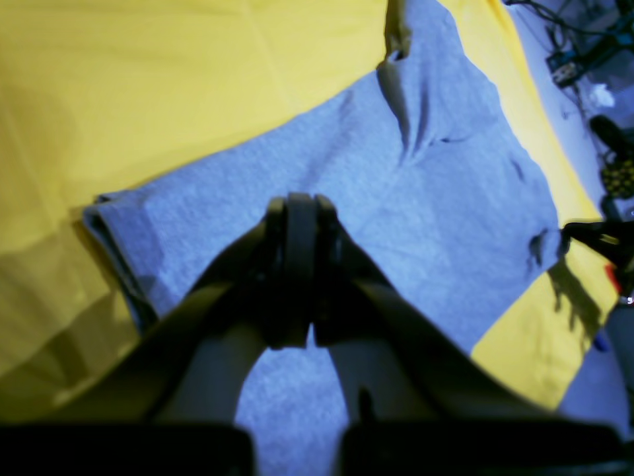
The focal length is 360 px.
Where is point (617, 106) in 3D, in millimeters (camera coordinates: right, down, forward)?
(1086, -478, 1363)

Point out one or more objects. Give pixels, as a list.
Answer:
- t-shirt (392,199)

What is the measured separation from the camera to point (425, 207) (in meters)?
0.432

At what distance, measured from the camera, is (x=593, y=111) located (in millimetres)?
1226

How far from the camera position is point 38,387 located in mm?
178

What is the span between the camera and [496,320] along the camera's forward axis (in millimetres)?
464

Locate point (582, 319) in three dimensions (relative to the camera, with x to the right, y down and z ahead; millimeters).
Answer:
(447, 138, 630)

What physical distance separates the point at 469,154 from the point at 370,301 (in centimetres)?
52.8

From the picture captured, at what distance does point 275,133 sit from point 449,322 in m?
0.273

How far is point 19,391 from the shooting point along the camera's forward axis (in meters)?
0.174

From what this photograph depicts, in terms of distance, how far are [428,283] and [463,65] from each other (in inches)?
14.35

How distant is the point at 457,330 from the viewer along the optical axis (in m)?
0.408

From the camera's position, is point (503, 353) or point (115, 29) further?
point (503, 353)

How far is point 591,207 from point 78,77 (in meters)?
1.032

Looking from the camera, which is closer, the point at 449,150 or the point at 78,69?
the point at 78,69

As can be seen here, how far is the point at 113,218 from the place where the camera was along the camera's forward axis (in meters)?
0.180

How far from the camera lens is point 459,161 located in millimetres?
514

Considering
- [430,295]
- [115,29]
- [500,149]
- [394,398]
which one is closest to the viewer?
[394,398]
